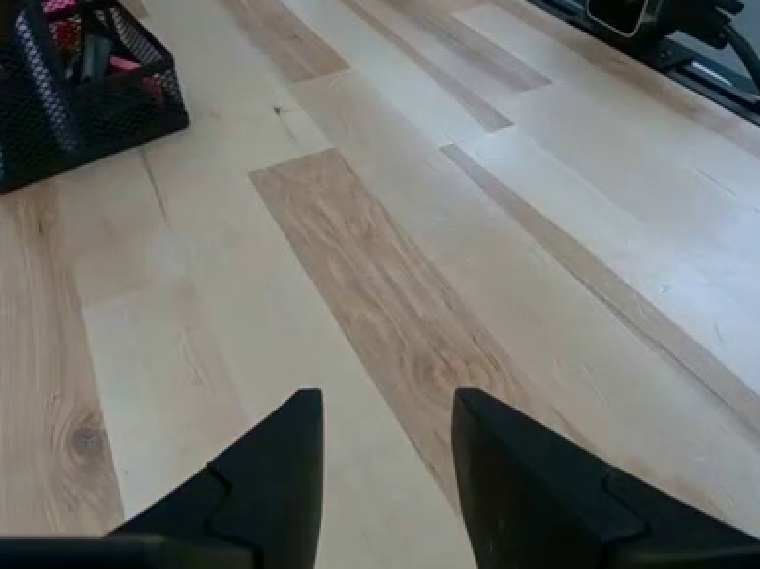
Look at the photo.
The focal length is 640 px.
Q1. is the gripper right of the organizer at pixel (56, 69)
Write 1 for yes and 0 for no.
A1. 1

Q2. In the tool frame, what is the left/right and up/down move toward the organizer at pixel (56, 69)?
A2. left 143 mm, up 60 mm

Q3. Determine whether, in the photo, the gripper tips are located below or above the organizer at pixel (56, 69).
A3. below

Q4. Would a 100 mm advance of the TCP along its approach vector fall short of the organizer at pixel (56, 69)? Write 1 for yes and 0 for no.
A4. 1

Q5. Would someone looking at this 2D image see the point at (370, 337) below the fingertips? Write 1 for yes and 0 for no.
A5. 0

